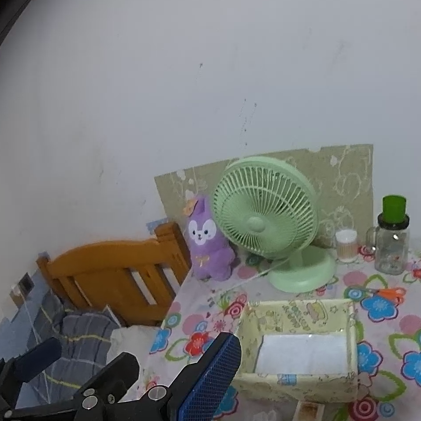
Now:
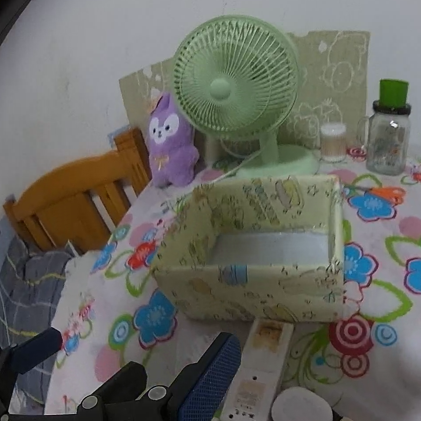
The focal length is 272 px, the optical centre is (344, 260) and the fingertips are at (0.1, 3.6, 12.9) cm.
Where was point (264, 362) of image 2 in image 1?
out of view
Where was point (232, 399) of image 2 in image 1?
out of view
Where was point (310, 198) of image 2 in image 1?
[332, 314]
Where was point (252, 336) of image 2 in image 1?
[297, 413]
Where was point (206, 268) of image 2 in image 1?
[268, 376]
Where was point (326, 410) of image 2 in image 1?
out of view
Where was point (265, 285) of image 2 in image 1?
[307, 385]
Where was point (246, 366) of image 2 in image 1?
out of view
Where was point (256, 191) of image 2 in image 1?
[292, 310]
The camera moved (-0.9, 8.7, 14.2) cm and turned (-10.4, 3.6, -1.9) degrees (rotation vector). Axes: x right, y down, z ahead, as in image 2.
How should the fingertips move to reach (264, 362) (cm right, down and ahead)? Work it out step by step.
Match in image 1: out of view, so can't triangulate
Depth by eye ≈ 24.4 cm
Right of the camera ≈ -7.9 cm
Down from the camera ≈ 9.9 cm
From the fingertips = (right, down, depth) - fingertips = (-7.9, 9.9, 24.4) - (0.1, 3.6, 12.9) = (-8.0, 6.3, 11.5) cm
Between the fingers? no
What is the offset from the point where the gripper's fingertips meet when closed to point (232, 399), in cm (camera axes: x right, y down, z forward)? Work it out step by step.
Match in image 1: out of view, so can't triangulate
Depth by eye ≈ 21.1 cm
Right of the camera ≈ -10.3 cm
Down from the camera ≈ 12.8 cm
From the fingertips = (right, down, depth) - fingertips = (-10.3, 12.8, 21.1) - (0.1, 3.6, 12.9) = (-10.4, 9.2, 8.2) cm
Between the fingers? no
